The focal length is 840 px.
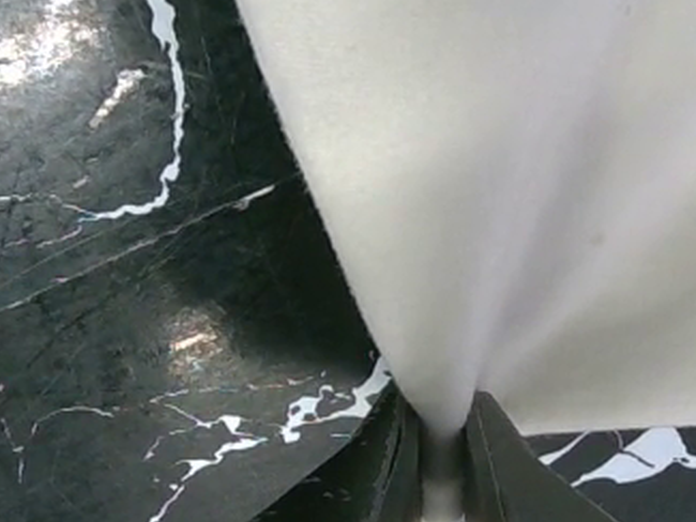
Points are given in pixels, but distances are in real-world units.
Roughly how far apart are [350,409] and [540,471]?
0.062 meters

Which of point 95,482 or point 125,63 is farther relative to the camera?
point 95,482

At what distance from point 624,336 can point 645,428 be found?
0.093 feet

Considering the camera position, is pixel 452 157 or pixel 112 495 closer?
pixel 452 157

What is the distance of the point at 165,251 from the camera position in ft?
0.451

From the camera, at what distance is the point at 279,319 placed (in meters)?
0.145

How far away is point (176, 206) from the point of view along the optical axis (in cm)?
13.4

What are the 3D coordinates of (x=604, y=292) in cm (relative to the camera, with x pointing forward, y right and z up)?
(14.5, 4.5, -0.5)

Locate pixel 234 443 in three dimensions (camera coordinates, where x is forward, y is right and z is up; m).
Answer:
(0.156, -0.021, -0.034)

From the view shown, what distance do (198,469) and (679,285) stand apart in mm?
95

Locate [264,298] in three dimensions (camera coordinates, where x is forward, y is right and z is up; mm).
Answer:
(143, -14, -6)

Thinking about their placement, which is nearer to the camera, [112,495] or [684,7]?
[684,7]

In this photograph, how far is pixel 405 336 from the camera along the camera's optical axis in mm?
140

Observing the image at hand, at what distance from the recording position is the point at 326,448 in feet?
0.522

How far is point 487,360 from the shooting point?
0.144m

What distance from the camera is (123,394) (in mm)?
149

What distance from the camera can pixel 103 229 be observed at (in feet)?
0.442

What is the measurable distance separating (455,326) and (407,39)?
0.047m

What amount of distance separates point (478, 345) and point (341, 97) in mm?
48

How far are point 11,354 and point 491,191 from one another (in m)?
0.082

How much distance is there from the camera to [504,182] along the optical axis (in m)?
0.131
